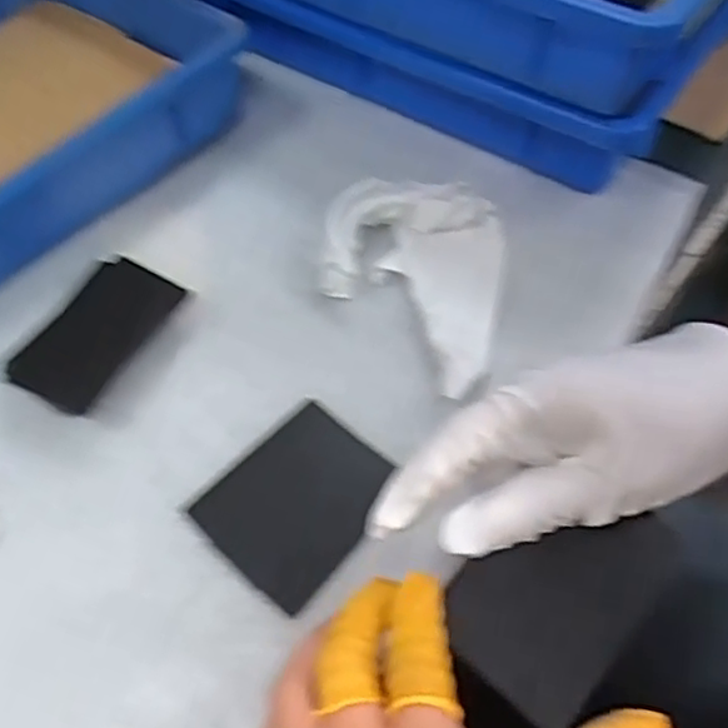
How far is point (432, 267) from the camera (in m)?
0.404
